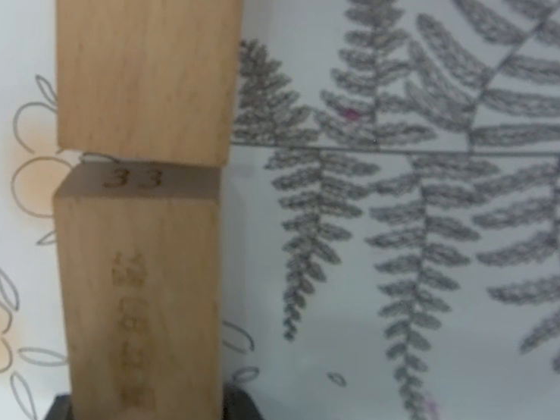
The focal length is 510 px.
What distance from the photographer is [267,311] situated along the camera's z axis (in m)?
0.097

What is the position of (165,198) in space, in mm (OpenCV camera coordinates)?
(-16, -1, 72)

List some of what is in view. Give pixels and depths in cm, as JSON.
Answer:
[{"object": "plain block", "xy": [142, 302], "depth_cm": 7.8}]

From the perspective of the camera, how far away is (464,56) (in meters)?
0.083

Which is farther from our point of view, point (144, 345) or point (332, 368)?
point (332, 368)

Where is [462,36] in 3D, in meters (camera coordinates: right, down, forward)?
(0.026, -0.024, 0.081)

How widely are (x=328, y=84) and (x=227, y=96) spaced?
0.068ft

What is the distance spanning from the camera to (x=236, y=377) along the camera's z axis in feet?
0.334

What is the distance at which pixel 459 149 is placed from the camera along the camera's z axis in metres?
0.088

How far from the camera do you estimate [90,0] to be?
0.200 ft

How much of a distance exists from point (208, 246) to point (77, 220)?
0.020 metres

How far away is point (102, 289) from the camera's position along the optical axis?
77 mm

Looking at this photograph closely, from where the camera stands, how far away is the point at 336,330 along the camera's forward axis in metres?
0.099

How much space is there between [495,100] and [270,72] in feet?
0.108

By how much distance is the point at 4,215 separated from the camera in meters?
0.087

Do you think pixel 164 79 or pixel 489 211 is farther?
pixel 489 211

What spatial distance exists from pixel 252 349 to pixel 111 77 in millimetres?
56

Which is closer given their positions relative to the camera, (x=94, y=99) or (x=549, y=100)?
(x=94, y=99)
